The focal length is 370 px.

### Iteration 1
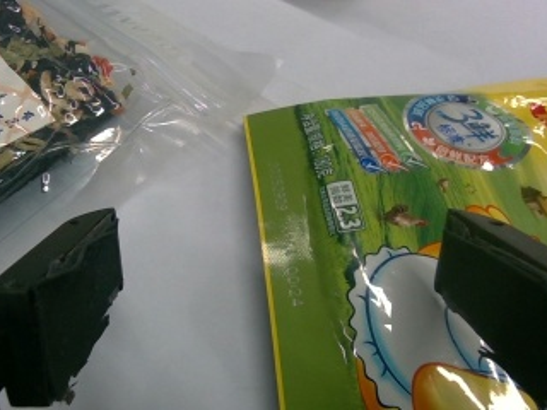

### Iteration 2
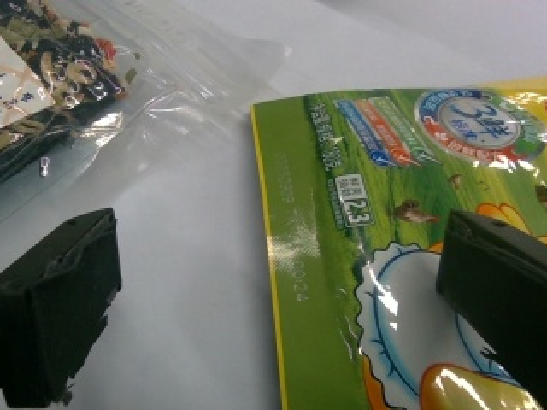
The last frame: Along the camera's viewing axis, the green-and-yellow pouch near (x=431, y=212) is 11 centimeters out.
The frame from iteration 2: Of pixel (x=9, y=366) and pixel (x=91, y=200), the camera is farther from pixel (x=91, y=200).
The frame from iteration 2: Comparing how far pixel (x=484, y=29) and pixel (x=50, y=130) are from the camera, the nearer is pixel (x=50, y=130).
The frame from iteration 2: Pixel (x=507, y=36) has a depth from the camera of 19 centimeters.
